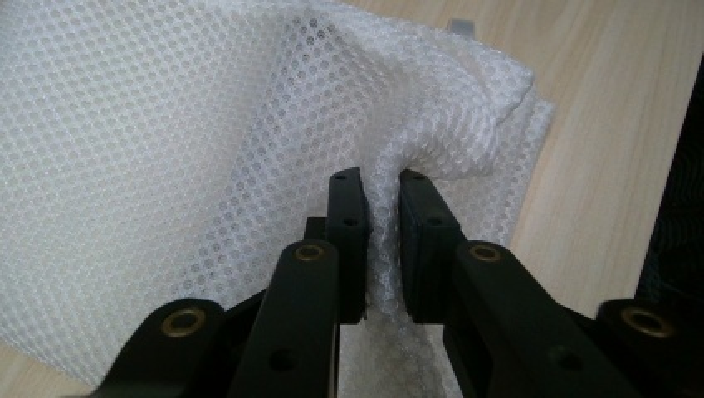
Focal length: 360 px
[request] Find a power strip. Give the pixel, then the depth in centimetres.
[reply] This photo doesn't show any power strip.
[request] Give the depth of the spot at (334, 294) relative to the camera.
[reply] 6.3cm.
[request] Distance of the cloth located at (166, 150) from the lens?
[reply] 14.7cm.
